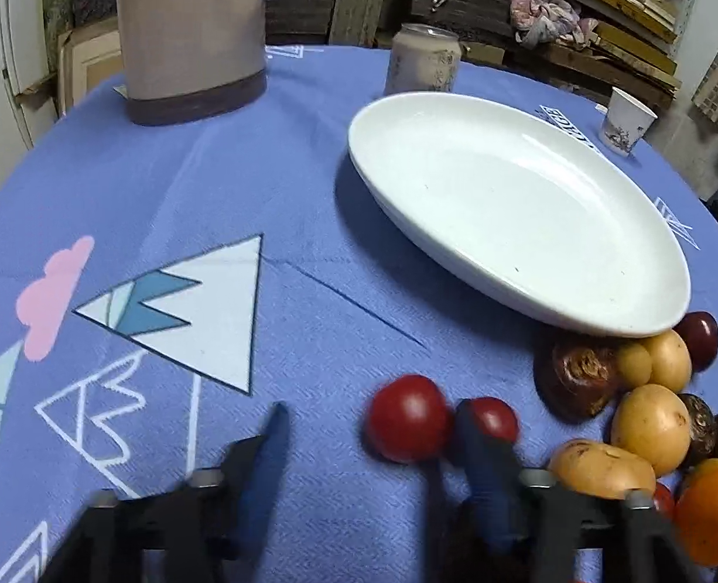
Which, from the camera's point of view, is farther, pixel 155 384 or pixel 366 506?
pixel 155 384

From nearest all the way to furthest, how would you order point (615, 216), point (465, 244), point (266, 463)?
1. point (266, 463)
2. point (465, 244)
3. point (615, 216)

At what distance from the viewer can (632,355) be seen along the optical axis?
0.136m

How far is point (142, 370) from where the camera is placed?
13.4cm

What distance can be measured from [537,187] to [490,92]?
0.254 m

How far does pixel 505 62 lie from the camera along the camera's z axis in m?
1.108

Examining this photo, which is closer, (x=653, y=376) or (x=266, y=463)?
(x=266, y=463)

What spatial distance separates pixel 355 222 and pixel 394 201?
53mm

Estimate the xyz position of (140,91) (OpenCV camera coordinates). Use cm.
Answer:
(-21.0, -19.6, 26.0)

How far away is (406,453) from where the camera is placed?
0.364ft

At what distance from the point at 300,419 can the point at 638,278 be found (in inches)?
9.24

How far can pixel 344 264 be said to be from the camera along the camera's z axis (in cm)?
18.3

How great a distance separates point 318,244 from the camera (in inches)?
7.49

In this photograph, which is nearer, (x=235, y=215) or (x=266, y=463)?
(x=266, y=463)

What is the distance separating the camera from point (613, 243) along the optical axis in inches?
8.69

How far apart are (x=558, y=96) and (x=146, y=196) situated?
0.621 m

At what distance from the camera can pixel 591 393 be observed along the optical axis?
0.416ft

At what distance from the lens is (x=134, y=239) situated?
0.598 ft

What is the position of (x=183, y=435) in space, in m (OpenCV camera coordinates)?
(-0.069, 0.054, 0.120)

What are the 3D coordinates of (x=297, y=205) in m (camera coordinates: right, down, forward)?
(-0.037, -0.052, 0.210)

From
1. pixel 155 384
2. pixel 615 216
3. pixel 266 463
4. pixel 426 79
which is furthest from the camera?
pixel 426 79

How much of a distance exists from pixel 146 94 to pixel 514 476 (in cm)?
38.5

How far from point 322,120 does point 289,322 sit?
208 millimetres
